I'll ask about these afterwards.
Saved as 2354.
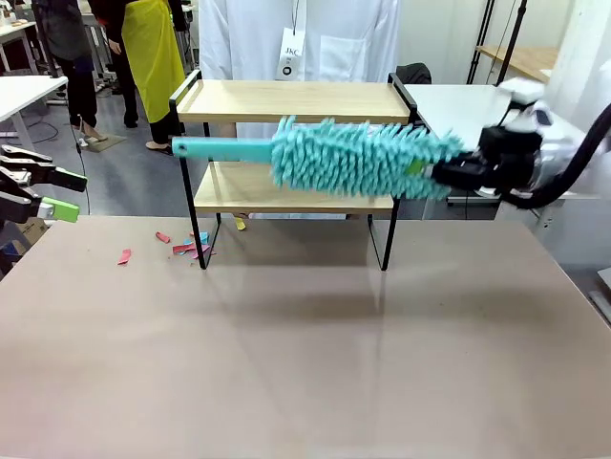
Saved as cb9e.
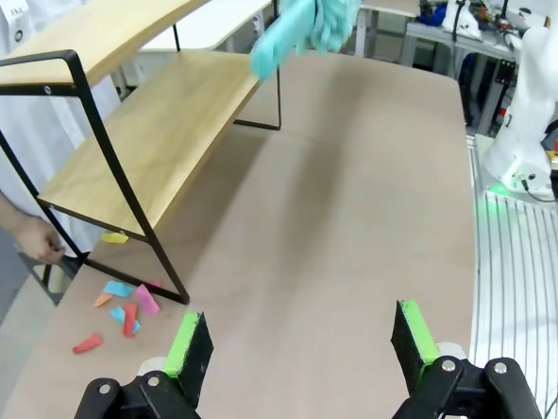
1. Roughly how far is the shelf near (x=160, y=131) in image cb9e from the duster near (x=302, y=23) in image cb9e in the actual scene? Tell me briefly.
Roughly 0.8 ft.
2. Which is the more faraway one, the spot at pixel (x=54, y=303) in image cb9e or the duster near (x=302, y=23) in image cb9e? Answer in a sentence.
The more distant is the spot at pixel (x=54, y=303) in image cb9e.
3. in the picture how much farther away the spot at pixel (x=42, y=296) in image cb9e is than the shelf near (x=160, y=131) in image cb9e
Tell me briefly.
3.0 ft farther.
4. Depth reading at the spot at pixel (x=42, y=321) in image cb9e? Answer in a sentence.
I'd estimate 4.2 ft.
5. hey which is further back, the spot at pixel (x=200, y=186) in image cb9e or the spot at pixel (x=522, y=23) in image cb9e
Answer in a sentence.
The spot at pixel (x=522, y=23) in image cb9e is more distant.
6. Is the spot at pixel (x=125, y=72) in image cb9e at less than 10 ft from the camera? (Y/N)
Y
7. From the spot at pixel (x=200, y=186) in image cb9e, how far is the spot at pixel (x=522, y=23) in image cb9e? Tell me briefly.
Estimated: 8.1 ft.
